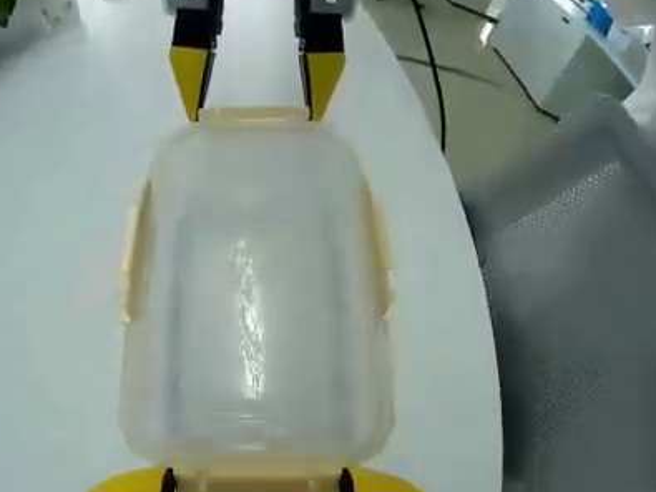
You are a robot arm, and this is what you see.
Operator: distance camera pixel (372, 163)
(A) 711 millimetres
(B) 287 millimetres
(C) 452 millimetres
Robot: (B) 287 millimetres
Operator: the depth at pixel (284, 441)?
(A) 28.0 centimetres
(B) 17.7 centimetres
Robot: (B) 17.7 centimetres
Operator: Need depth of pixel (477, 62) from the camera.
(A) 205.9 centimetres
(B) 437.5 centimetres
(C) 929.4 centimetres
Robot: (A) 205.9 centimetres
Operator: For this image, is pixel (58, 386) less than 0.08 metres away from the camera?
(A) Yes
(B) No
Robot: (B) No
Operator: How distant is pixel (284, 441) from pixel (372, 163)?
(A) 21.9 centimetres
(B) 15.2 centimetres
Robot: (A) 21.9 centimetres
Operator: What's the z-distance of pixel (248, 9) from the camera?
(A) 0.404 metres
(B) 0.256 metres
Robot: (A) 0.404 metres
